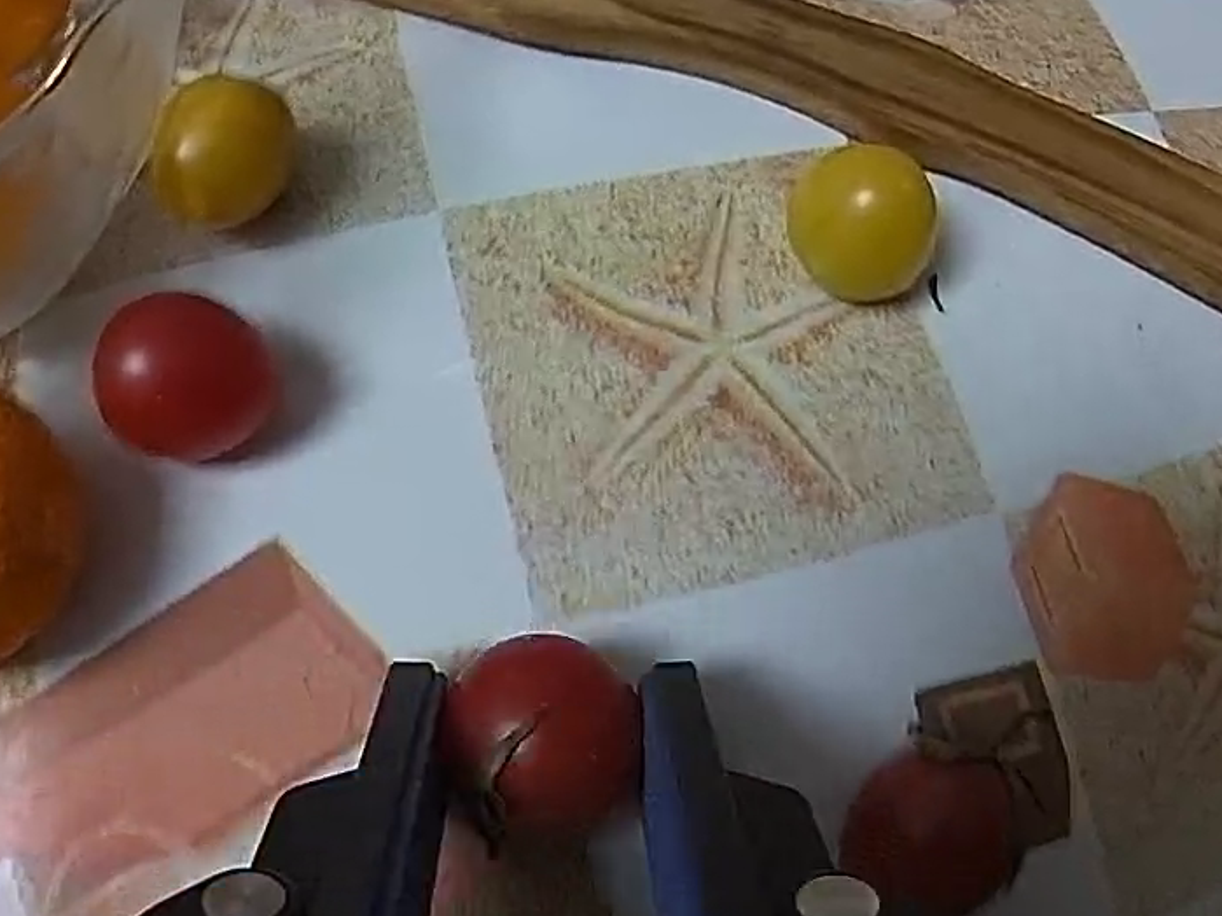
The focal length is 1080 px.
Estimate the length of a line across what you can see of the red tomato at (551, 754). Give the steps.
True size: about 2.3 cm
Edge pixels: (521, 637), (572, 837)
Apparent size = sqrt((572 - 521)^2 + (837 - 637)^2) = 206 px
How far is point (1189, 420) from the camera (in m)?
0.148
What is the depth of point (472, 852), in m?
0.123
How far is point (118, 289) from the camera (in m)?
0.149
